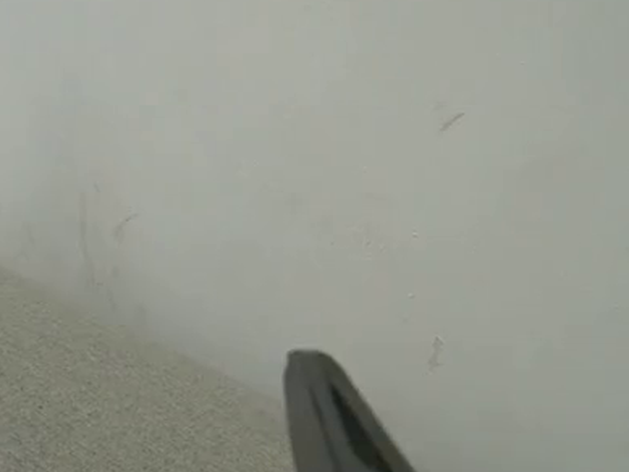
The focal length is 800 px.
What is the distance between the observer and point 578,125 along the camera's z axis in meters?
0.396

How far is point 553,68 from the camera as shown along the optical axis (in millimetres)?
394

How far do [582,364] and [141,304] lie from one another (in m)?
0.281

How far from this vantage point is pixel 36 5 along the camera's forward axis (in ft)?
1.711

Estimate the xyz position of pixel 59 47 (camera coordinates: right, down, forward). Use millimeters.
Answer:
(-171, -128, 522)

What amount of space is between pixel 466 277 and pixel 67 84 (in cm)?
28.7

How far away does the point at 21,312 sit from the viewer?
392mm

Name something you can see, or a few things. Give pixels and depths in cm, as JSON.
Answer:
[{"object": "wall", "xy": [400, 13], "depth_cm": 41.6}]

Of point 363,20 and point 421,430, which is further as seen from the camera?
point 421,430

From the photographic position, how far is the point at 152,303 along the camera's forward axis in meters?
0.552

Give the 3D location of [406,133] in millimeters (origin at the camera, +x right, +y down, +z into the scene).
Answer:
(44, -52, 433)

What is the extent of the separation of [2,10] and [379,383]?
1.168 ft

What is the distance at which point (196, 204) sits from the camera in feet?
1.668

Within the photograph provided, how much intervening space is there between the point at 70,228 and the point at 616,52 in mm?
364

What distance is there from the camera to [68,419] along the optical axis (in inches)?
12.52

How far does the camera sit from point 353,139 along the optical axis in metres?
0.447

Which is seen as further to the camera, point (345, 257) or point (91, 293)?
point (91, 293)
